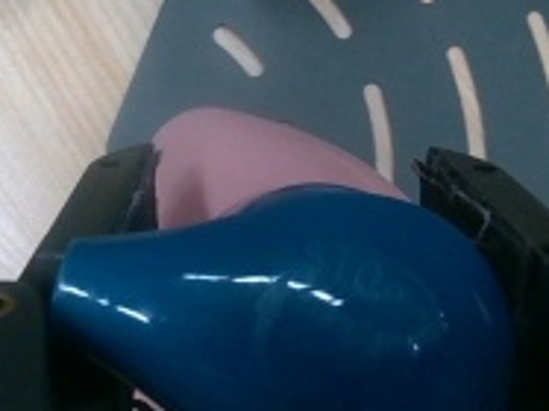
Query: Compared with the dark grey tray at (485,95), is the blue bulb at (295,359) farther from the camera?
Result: nope
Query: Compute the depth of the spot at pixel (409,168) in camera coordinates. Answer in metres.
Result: 0.263 m
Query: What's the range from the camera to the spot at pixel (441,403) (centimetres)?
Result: 7.3 cm
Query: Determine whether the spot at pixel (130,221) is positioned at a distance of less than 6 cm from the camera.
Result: nope
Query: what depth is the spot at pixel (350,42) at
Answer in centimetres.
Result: 26.0 cm
